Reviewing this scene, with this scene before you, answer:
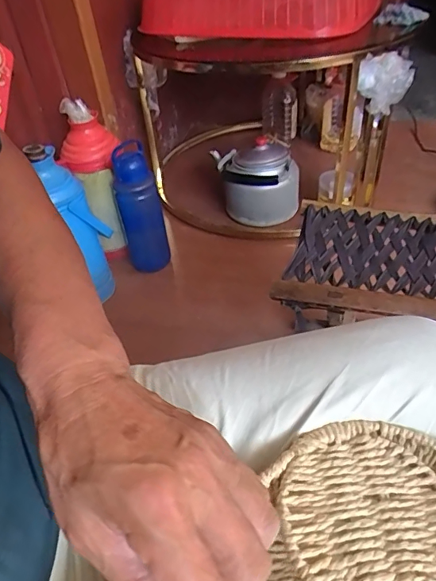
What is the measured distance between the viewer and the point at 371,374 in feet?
1.081

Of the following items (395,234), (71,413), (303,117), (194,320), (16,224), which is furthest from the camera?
(303,117)

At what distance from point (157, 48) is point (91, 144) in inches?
11.06

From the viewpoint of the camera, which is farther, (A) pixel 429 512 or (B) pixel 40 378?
(A) pixel 429 512

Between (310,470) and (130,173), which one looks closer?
(310,470)

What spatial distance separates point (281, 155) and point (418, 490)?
102.0 centimetres

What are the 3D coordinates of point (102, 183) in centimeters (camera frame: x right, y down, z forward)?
(-27.8, -25.7, 110.3)

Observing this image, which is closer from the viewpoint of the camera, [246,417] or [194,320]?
[246,417]

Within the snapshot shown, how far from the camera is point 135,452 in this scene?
210mm

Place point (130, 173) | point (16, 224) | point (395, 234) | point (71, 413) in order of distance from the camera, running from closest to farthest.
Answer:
point (71, 413) → point (16, 224) → point (395, 234) → point (130, 173)

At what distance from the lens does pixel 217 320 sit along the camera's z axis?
1.096m

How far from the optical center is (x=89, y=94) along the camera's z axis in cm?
110.6

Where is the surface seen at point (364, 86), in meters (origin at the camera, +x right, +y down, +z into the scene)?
(0.315, -0.437, 0.994)

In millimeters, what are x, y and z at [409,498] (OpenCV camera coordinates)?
(121, 131, 292)

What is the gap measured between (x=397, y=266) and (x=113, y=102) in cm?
85.3

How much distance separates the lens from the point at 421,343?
1.131 feet

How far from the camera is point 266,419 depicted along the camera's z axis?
33.0cm

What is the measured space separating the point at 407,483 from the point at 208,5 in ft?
3.412

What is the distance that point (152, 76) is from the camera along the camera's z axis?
1.263 metres

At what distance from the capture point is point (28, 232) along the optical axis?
0.317 m

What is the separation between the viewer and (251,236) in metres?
1.279

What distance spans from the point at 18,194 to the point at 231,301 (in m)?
0.793

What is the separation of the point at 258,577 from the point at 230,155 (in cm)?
118.0
